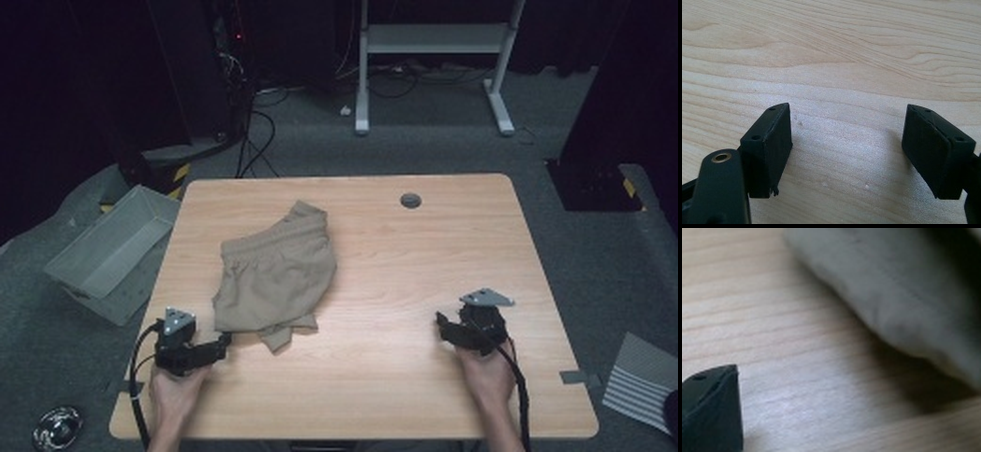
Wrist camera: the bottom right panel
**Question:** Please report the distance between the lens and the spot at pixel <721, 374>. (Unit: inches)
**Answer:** 3.4 in.

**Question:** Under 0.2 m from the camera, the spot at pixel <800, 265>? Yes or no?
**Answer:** Yes.

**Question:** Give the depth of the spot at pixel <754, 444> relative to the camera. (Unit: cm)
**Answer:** 10.8 cm.

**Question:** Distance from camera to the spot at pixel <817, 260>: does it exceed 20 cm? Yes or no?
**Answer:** No.

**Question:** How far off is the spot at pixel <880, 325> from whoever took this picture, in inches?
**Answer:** 3.7 in.

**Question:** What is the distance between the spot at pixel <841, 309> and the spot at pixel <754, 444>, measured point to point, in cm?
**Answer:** 5.6 cm.

